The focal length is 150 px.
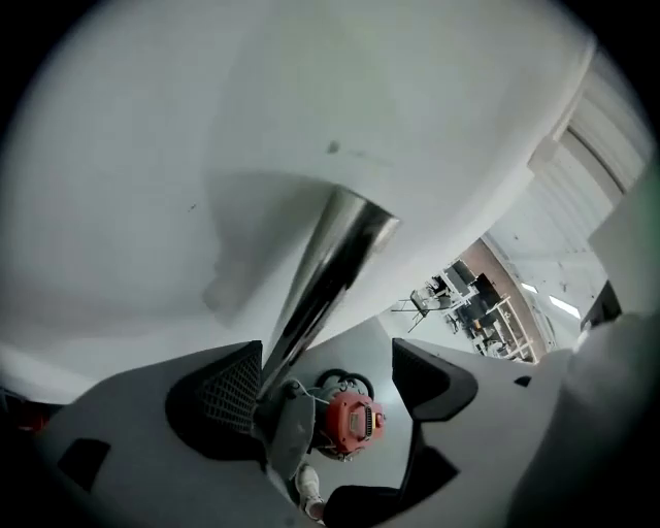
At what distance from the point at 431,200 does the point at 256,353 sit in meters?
0.19

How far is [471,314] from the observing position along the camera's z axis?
3.37 meters

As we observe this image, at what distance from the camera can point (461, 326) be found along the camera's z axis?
3511mm

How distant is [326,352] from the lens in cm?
101.5

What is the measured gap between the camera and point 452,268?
3.21 m

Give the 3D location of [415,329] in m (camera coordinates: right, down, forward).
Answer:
(1.478, 1.105, 2.397)

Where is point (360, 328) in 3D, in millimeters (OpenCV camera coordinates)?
(277, 568, 1342)

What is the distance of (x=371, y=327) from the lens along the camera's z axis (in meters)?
1.43

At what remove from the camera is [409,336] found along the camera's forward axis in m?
2.20

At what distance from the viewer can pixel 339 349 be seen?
1.09 m

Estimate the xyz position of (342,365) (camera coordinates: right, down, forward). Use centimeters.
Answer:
(9.4, 71.8, 100.6)

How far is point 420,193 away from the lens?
11.5 cm

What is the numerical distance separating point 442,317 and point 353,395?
168.89 inches

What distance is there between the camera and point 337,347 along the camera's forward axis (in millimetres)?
1089
